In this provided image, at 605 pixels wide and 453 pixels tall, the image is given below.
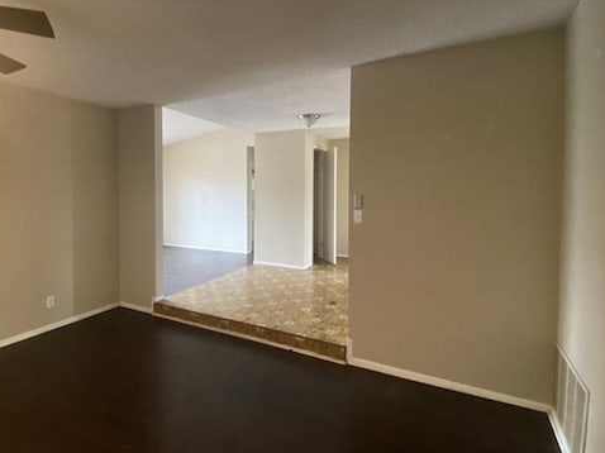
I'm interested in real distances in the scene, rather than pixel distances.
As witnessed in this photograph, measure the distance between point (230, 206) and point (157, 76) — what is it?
14.0 ft

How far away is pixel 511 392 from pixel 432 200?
131 centimetres

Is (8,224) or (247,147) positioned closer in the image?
(8,224)

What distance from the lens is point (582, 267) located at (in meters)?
1.85

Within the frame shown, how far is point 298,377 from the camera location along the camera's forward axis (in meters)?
2.68

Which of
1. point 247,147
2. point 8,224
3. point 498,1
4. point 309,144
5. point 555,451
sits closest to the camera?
point 498,1

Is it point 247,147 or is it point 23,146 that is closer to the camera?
point 23,146

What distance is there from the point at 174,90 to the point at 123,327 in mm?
2367

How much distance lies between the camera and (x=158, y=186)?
373cm

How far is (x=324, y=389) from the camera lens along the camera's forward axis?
2.56m

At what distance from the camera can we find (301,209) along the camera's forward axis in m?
5.39

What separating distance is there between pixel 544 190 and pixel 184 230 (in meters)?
6.52

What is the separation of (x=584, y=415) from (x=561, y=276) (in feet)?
2.42

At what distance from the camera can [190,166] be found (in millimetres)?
7112

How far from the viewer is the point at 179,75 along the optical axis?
2.65 metres

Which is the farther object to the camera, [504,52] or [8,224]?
[8,224]

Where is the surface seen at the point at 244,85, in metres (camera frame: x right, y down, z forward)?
(-0.52, -1.26, 2.98)

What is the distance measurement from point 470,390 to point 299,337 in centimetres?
127

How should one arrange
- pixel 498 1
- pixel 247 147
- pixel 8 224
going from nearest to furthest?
1. pixel 498 1
2. pixel 8 224
3. pixel 247 147

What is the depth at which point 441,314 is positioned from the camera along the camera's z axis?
8.36ft

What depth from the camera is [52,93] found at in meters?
3.06

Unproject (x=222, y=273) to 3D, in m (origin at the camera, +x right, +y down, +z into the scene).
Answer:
(-1.21, 0.68, 5.13)

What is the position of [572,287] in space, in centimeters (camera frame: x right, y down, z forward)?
(141, 31, 201)
